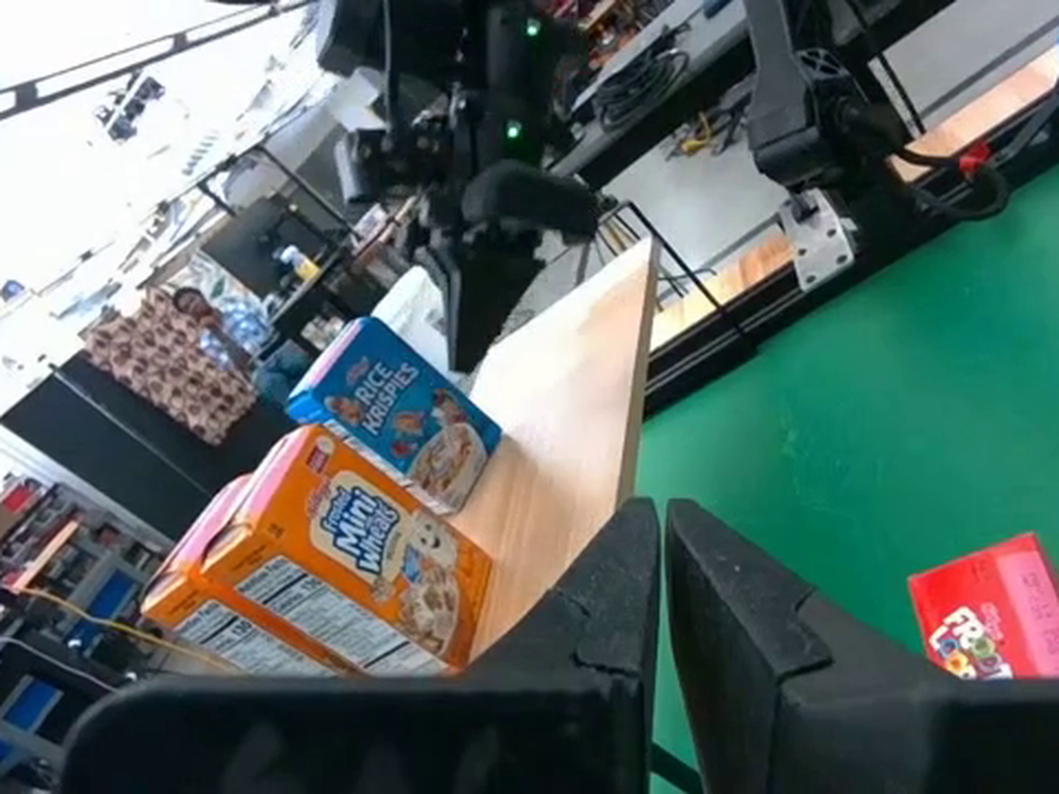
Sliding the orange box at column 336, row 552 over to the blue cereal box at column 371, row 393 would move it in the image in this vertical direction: up.
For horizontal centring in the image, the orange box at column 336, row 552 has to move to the right.
